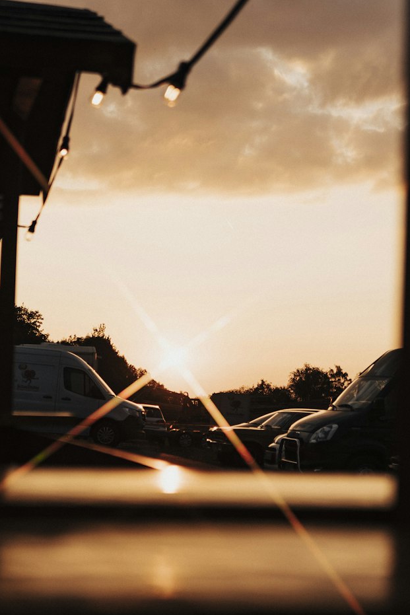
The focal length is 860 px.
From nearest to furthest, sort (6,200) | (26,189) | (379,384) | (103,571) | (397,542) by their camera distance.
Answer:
(103,571) → (397,542) → (6,200) → (26,189) → (379,384)

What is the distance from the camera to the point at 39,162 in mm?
8924

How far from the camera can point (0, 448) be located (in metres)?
6.69

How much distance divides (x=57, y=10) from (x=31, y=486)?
4231 millimetres

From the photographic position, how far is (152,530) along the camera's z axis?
8.62 feet

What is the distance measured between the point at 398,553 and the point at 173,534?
662 mm

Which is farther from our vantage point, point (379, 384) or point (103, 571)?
point (379, 384)

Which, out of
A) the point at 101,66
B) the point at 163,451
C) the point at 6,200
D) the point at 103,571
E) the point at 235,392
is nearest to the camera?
the point at 103,571

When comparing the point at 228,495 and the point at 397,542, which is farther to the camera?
the point at 228,495

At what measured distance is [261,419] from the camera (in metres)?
21.5

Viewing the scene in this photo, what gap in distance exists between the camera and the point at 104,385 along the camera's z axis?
81.0ft

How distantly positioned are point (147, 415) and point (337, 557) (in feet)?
131

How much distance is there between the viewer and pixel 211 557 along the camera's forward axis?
2110 mm

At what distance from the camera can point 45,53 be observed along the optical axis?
18.8 ft

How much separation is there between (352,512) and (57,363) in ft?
71.8

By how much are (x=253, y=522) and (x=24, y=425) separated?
13.1 feet

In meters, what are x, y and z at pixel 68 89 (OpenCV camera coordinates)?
(-1.13, -1.81, 7.08)

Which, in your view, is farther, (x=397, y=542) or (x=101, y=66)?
(x=101, y=66)

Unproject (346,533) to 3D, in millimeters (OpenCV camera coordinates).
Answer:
(430, 688, 2614)

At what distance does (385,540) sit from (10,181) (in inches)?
238

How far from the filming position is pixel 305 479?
4613 mm

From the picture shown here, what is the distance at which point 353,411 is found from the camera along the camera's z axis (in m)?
13.0

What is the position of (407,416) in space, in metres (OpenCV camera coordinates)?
(0.63, 0.34, 2.66)
